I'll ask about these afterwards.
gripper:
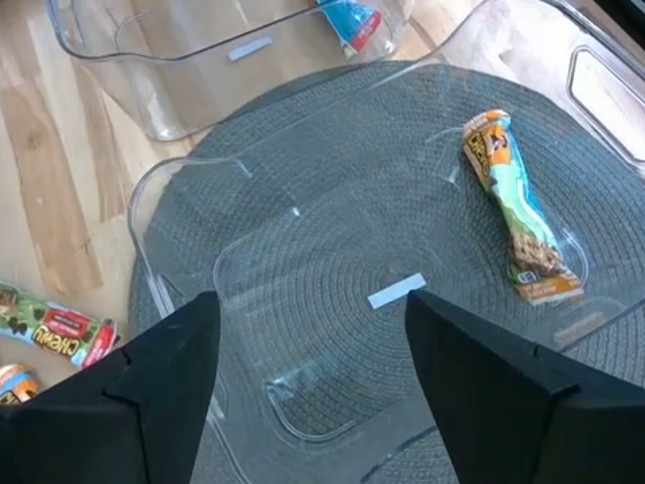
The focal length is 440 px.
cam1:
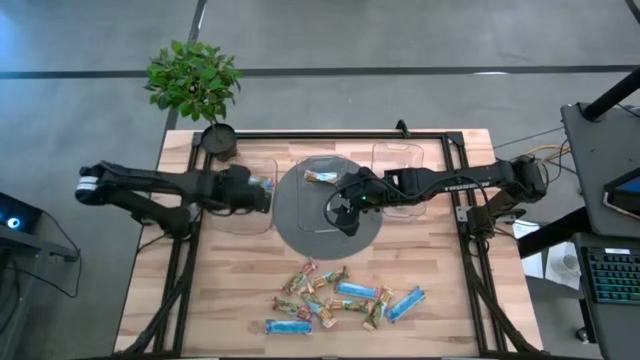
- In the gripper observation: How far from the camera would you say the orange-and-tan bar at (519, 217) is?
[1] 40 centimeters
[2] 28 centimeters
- 2
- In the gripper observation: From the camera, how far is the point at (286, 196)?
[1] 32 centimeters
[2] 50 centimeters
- 1
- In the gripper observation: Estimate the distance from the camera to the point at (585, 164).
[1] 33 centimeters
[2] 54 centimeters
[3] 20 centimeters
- 1
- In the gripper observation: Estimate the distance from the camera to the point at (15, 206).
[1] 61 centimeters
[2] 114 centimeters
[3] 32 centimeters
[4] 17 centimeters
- 3
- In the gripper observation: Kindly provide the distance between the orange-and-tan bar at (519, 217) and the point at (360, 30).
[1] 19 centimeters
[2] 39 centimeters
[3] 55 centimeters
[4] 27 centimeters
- 1
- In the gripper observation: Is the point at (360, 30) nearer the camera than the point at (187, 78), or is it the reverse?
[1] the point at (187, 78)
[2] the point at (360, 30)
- 1
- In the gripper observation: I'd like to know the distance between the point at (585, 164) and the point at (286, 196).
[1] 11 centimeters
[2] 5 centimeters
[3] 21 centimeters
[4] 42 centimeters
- 3
